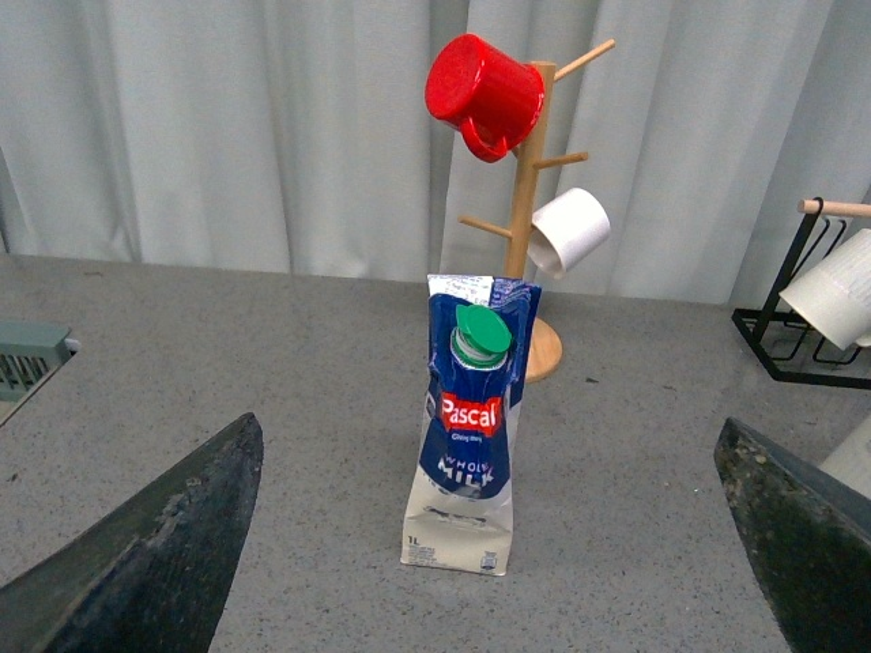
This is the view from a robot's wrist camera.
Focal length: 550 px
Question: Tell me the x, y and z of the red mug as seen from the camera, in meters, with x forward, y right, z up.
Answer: 0.400, 0.039, 0.178

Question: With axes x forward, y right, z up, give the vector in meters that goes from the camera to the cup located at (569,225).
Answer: 0.513, 0.127, 0.104

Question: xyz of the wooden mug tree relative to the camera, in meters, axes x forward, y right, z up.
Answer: 0.581, 0.119, -0.019

